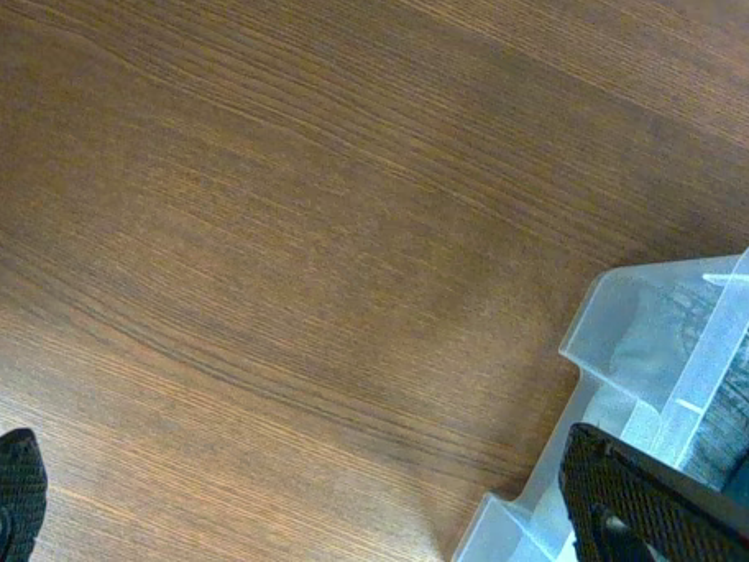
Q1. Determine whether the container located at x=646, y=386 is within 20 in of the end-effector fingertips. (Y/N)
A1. Y

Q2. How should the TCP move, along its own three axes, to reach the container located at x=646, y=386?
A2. right by 6.5 in, down by 3.6 in, forward by 5.3 in

